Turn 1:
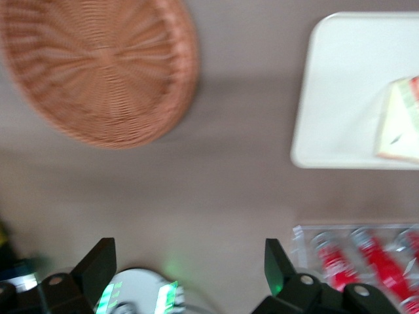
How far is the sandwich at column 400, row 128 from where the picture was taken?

467 millimeters

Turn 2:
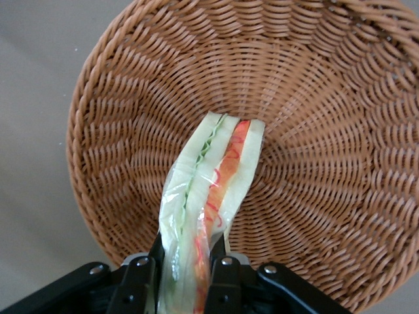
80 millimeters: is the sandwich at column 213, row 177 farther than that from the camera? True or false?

true

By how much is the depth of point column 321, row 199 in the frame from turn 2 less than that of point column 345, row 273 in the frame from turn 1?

254 millimeters

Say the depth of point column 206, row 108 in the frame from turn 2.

228 millimeters

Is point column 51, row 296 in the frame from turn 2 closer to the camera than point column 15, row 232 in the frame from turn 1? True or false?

true

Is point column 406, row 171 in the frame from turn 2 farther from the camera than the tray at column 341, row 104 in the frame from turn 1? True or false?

false

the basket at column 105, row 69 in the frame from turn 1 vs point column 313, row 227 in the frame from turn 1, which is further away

point column 313, row 227 in the frame from turn 1

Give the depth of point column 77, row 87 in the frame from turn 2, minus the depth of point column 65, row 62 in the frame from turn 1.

-223 millimeters

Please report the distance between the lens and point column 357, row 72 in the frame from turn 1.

425 millimeters

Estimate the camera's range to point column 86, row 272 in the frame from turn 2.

107 millimeters

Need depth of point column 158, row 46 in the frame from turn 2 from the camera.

204 millimeters

